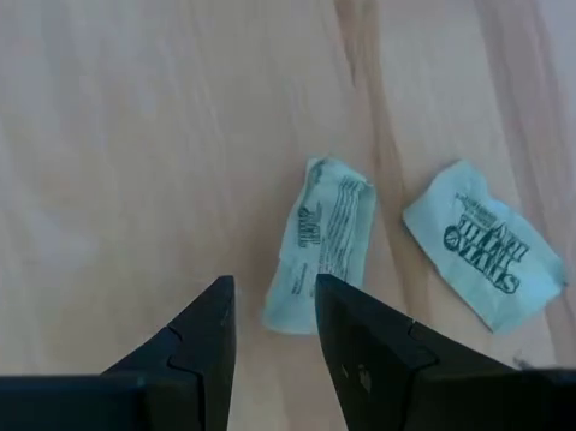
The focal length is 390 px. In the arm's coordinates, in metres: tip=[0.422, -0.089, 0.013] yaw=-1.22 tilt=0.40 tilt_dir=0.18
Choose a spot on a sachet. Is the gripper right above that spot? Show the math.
Sachet: pixel (321, 239)
Going straight down, the gripper lands at: (266, 282)
Error right in the image ≈ 0.018 m
Error up in the image ≈ 0.014 m
Image right, in the arm's axes = (cos(yaw), sin(yaw)) = (cos(-1.22), sin(-1.22)) = (0.344, -0.939)
Image up, in the arm's axes = (-sin(yaw), cos(yaw)) = (0.939, 0.344)
Move = error right * image right + error up * image up = 0.018 * (0.344, -0.939) + 0.014 * (0.939, 0.344) = (0.019, -0.012) m
Goal = tip + move = (0.422, -0.089) + (0.019, -0.012) = (0.441, -0.101) m
Distance to move = sqrt(0.019^2 + (-0.012)^2) = 0.022 m
Lined up (within 0.02 m)? 0.022 >= 0.02, so no
